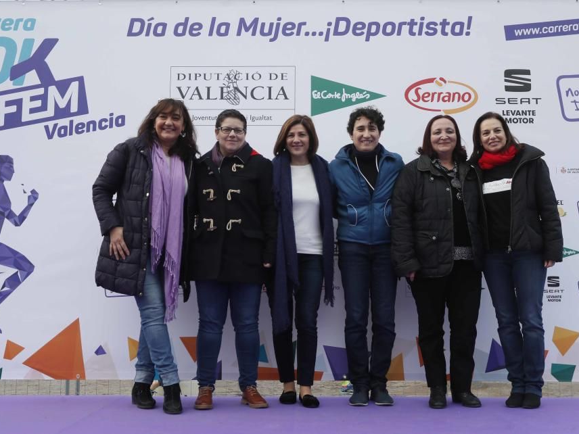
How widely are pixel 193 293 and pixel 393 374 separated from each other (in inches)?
51.3

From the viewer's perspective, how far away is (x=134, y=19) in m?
3.42

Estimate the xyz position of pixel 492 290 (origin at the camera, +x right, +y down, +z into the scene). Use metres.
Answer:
(1.05, 0.38, 2.77)

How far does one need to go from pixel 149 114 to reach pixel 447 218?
1.60 metres

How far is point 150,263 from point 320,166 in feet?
3.28

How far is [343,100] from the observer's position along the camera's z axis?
332 cm

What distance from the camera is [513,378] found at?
274cm

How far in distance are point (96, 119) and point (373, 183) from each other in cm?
178

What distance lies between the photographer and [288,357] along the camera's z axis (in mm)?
2851

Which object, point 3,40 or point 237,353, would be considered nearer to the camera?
point 237,353

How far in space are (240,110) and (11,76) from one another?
1.45 meters

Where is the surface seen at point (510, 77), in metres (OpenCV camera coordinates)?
(1.36, -0.86, 3.28)

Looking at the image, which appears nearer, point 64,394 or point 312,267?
point 312,267

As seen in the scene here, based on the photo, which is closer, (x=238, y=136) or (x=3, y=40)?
(x=238, y=136)

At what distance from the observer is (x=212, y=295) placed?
106 inches

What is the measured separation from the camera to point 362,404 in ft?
9.08

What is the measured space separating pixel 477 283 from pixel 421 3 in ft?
5.89

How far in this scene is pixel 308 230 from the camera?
9.18 ft

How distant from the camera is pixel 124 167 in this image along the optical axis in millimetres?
2713

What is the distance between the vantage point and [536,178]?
8.90 ft

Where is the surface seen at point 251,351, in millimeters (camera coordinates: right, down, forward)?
(-193, 685, 2746)
